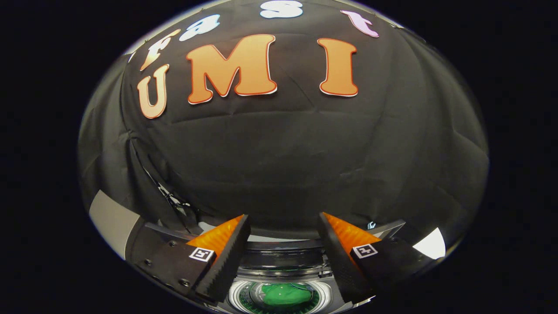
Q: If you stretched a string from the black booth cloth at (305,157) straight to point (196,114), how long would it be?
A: About 21.8 inches.
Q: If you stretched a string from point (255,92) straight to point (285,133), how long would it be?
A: About 9.3 inches.
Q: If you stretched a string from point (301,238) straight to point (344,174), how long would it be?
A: About 24.7 inches.
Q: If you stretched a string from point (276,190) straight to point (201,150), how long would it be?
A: About 18.0 inches.
